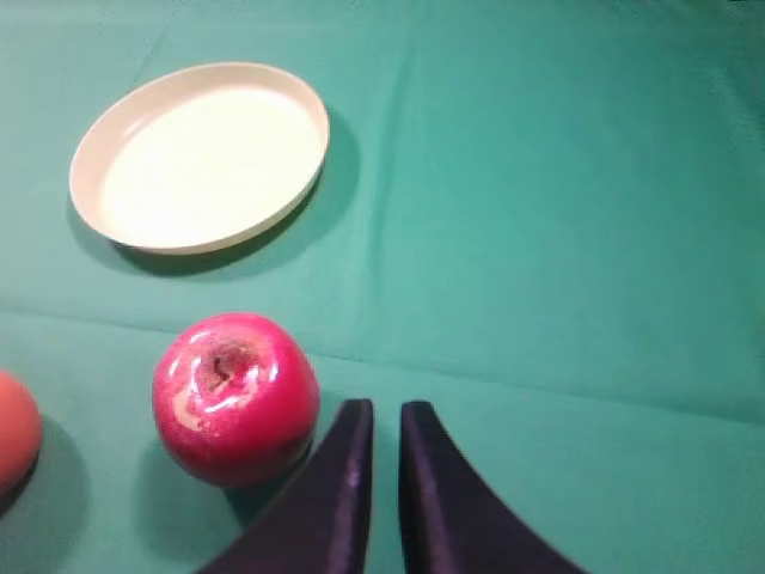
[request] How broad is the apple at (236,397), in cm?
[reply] 7.2 cm
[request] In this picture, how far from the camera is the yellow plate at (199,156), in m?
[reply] 0.444 m
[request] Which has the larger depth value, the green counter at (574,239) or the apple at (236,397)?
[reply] the green counter
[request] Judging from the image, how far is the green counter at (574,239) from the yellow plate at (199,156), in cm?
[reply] 27.6 cm
